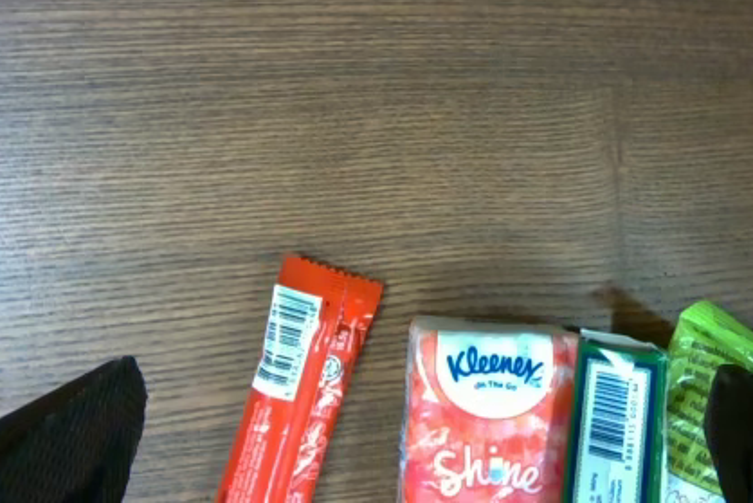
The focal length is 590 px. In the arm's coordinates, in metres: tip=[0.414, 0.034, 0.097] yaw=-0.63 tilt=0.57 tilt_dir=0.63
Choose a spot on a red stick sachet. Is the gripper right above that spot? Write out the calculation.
Red stick sachet: pixel (325, 303)
Spot straight below the gripper: (367, 314)
Offset right in the image ≈ -0.015 m
Offset up in the image ≈ 0.003 m
Image right, in the arm's axes = (cos(yaw), sin(yaw)) = (cos(-0.63), sin(-0.63)) = (0.808, -0.589)
Image up, in the arm's axes = (-sin(yaw), cos(yaw)) = (0.589, 0.808)
Move = offset right × image right + offset up × image up = -0.015 × (0.808, -0.589) + 0.003 × (0.589, 0.808) = (-0.010, 0.011) m
Target = tip + move = (0.414, 0.034) + (-0.010, 0.011) = (0.404, 0.045) m
Distance to move = √((-0.010)² + 0.011²) = 0.015 m
Lined up (within 0.02 m)? 0.015 < 0.02, so yes
